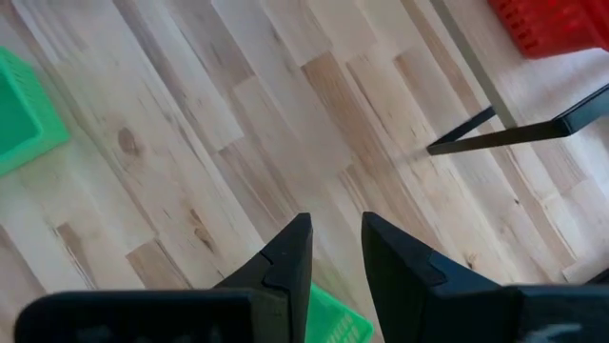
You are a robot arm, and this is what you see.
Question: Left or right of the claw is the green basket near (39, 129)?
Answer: Hmm, left.

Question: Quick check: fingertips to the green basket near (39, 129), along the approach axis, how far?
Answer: Approximately 0.165 m.

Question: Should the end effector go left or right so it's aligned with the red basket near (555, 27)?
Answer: Should be right.

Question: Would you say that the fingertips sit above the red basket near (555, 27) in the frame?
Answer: No.

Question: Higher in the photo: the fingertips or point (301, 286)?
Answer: In the photo, the fingertips appear higher than point (301, 286).

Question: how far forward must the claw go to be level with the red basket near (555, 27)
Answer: 0.079 m in the pointing direction.

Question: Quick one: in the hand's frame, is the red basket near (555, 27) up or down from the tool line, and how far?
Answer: Move the gripper 0.071 m up.

